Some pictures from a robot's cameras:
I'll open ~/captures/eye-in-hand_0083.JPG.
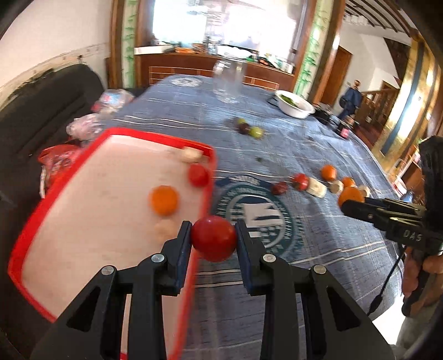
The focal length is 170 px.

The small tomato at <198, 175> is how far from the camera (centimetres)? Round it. 23 cm
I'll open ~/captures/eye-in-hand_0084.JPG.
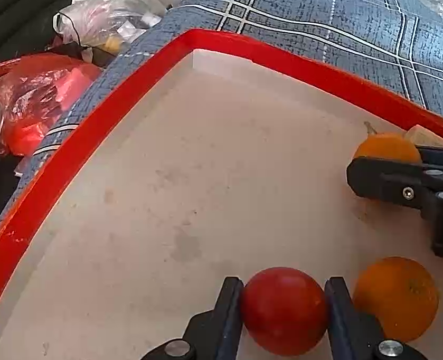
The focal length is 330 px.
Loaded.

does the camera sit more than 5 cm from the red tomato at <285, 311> Yes
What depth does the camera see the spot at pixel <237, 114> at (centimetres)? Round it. 18 cm
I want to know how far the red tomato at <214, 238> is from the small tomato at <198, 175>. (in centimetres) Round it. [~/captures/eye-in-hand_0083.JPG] 14 cm
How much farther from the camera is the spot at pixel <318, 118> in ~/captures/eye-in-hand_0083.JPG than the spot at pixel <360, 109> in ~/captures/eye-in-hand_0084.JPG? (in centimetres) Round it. 38 cm
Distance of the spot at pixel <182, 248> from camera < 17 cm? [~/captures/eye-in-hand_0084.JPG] Yes
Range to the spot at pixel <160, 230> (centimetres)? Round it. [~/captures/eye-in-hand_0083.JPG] 16 cm
